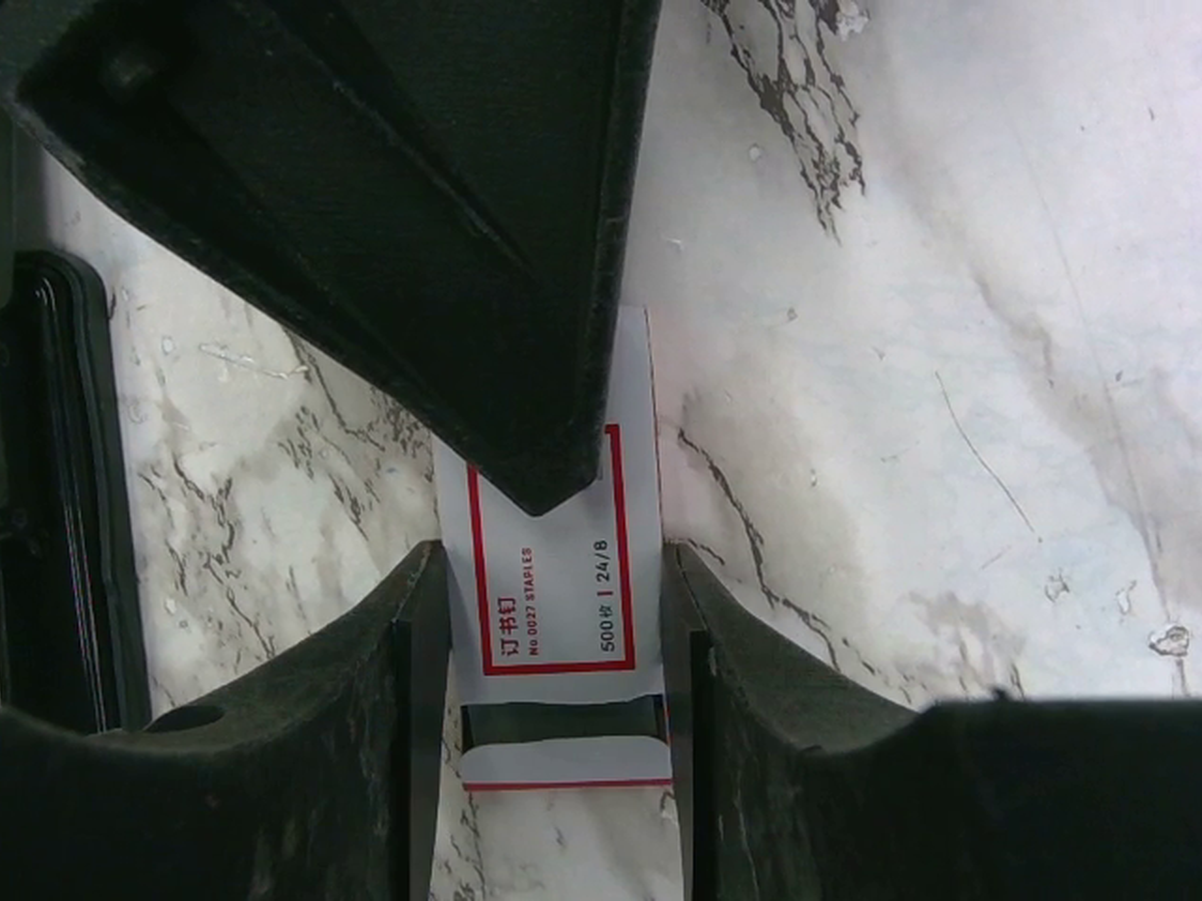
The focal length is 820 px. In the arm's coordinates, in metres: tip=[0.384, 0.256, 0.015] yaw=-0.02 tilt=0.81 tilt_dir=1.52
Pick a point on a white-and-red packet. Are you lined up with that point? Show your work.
White-and-red packet: pixel (551, 573)
Where the gripper would land, going straight down: (564, 558)
Offset right in the picture ≈ -0.002 m
Offset up in the picture ≈ -0.003 m
Picture right, in the arm's axes = (cos(yaw), sin(yaw)) = (cos(-0.02), sin(-0.02)) = (1.000, -0.020)
Picture up, in the arm's axes = (-sin(yaw), cos(yaw)) = (0.020, 1.000)
Move = offset right · picture right + offset up · picture up = -0.002 · (1.000, -0.020) + (-0.003) · (0.020, 1.000) = (-0.002, -0.003) m
New position = tip + move = (0.384, 0.256) + (-0.002, -0.003) = (0.382, 0.253) m
Distance to move = √((-0.002)² + (-0.003)²) = 0.004 m
Lined up (within 0.02 m)? 0.004 < 0.02, so yes
